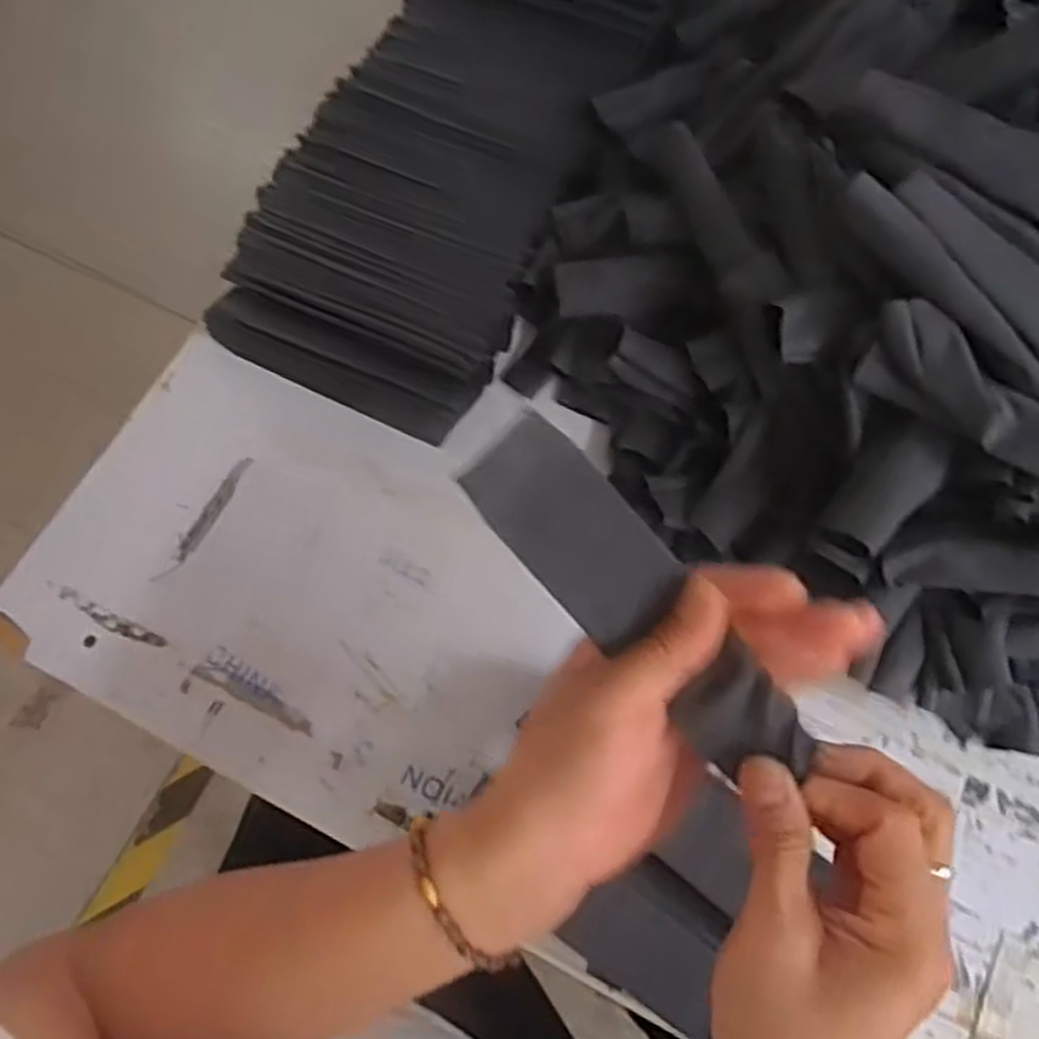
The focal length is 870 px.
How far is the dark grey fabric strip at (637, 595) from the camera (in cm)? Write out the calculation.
Edge pixels: (497, 440), (803, 781)
Real size ≈ 17.4 cm
Size in the image = √((803 − 497)² + (781 − 440)²) = 458 px
Distance = focal length × real size / size in the image = 870 × 17.4 / 458 = 33.1 cm
